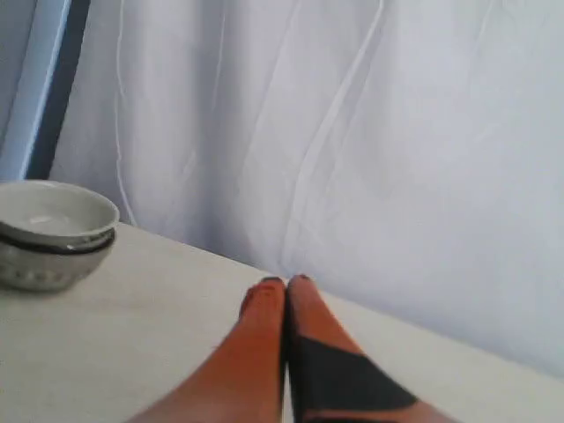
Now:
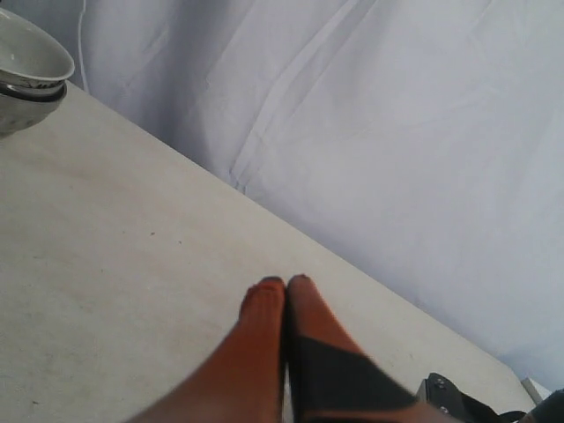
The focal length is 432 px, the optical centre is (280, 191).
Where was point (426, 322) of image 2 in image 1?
[530, 371]
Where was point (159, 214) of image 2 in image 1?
[220, 325]
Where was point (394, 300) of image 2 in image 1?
[486, 354]
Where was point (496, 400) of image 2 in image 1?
out of view
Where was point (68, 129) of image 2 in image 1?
[124, 267]
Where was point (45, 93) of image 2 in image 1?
[98, 243]
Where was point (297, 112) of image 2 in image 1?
[327, 190]
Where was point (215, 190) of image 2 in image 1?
hidden
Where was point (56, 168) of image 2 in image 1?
[120, 307]
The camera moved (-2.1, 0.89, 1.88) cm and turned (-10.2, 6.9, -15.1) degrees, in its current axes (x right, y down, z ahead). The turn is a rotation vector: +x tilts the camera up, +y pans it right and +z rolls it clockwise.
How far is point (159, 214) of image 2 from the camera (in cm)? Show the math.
In image 1: (220, 325)
Lens distortion: small
With the camera's turn undone = (220, 325) rotated by (10.2, -6.9, 15.1) degrees = (146, 221)
Shift in x = 146 − 159 = -13 px
Pixels from centre = 146 − 280 = -134 px
Depth = (focal length × move right − pixels from centre × move ahead) ÷ shift = (432 × (-2.1) − (-134) × 1.88) ÷ (-13) = (-907.2 − (-251.92)) ÷ (-13) = -655.28 ÷ (-13) = 50.4 cm
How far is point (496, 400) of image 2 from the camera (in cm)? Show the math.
In image 1: out of view, so can't triangulate
Depth ≈ 77.4 cm
